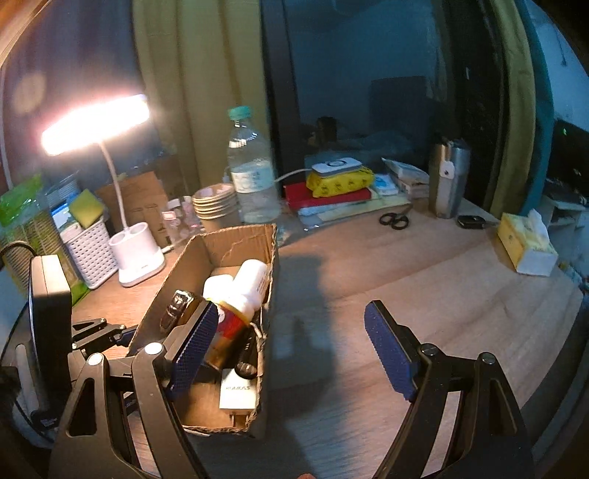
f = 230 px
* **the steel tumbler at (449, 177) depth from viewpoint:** 32.2 cm
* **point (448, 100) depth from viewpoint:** 66.7 cm
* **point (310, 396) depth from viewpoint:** 17.2 cm
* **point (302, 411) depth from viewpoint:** 16.0 cm
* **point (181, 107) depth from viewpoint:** 39.3 cm
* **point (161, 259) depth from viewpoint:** 37.4 cm
